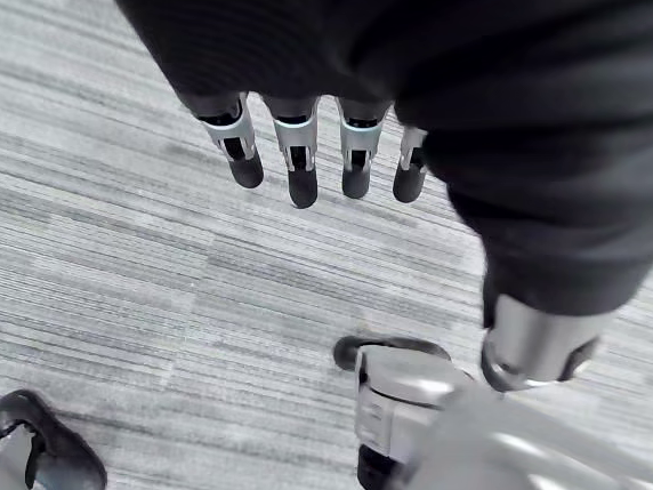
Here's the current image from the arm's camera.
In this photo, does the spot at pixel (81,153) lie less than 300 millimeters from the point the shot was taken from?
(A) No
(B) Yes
A
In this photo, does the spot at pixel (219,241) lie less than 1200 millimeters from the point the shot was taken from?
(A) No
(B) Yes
B
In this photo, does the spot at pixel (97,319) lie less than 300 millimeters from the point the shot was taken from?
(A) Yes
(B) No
B
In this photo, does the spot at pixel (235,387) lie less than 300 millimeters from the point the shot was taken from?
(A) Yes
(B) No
B
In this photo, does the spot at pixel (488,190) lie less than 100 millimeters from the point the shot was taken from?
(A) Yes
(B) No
A
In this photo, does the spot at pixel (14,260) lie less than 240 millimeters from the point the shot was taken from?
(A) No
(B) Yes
A
